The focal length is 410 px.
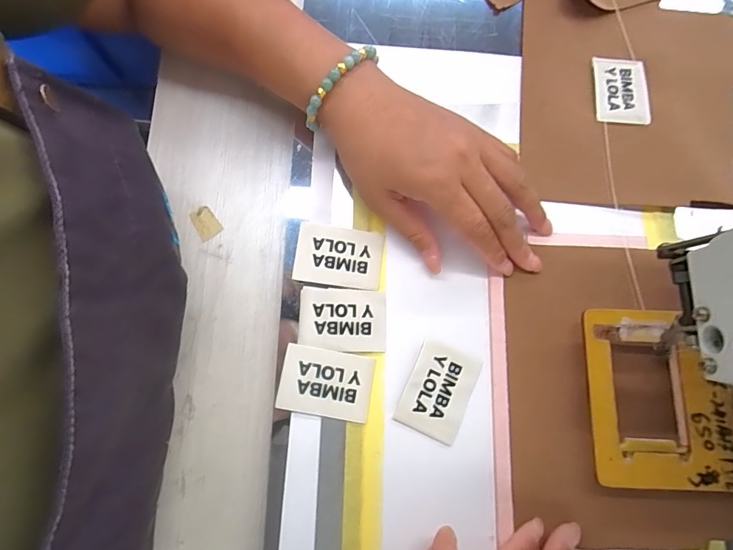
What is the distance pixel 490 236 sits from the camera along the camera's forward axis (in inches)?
10.46

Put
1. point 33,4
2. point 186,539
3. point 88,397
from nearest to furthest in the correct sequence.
point 88,397 < point 33,4 < point 186,539

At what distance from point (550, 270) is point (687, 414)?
0.117 meters

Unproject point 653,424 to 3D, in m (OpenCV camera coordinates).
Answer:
(0.187, 0.097, 0.268)

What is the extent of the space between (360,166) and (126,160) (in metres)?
0.135

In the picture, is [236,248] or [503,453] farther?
[236,248]

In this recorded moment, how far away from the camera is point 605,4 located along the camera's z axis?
0.336 meters

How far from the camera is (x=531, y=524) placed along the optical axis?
0.249 meters

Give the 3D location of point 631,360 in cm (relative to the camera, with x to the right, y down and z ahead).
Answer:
(17.8, 5.8, 27.7)

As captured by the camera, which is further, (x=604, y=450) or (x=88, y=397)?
(x=604, y=450)

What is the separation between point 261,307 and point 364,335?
8.0cm

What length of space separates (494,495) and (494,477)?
1.0cm

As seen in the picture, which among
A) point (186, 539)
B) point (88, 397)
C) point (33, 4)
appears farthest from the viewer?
point (186, 539)

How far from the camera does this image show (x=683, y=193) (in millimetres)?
308

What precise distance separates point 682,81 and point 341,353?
0.354 meters

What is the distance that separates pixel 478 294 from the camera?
0.286 meters

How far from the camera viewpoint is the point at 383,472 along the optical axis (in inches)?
10.12

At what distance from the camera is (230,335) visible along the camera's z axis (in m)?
0.292

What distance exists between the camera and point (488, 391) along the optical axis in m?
0.270

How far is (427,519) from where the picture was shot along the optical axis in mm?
251

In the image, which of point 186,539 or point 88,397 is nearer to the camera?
point 88,397

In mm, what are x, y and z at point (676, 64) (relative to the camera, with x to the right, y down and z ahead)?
(258, -175, 344)

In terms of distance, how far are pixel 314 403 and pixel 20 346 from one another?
0.152 metres
